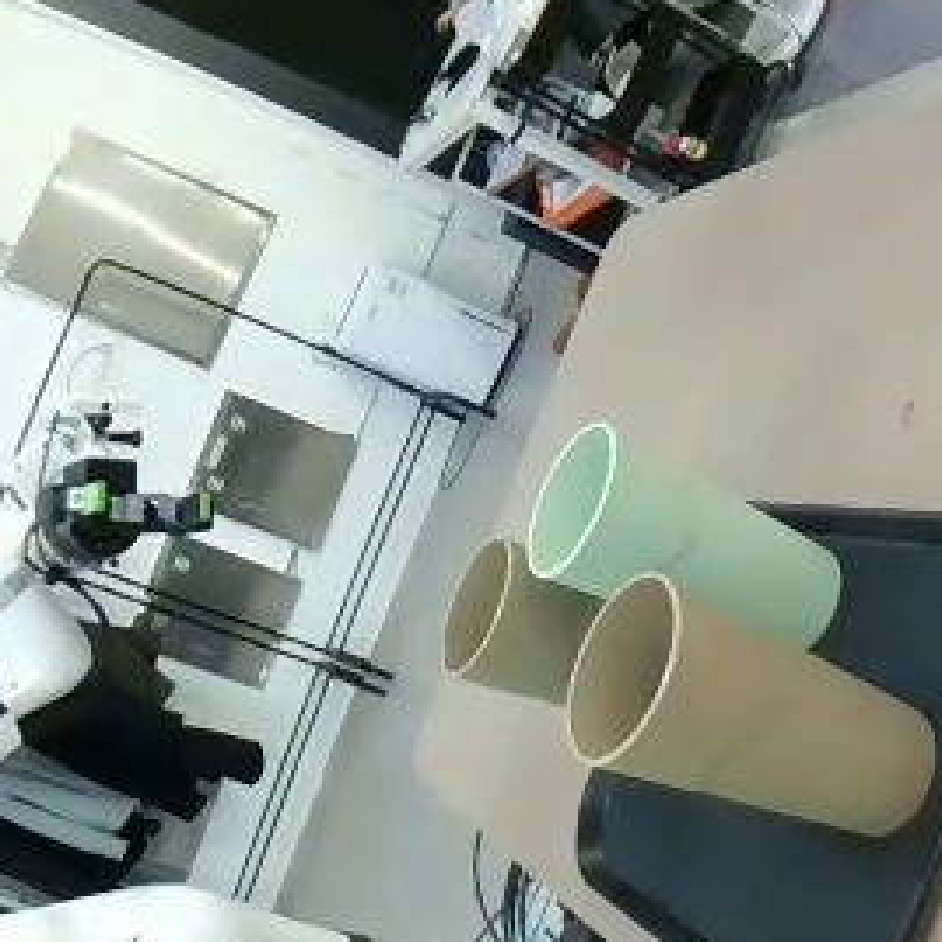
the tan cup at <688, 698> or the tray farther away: tray
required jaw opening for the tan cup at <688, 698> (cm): 7
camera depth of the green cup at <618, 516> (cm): 61
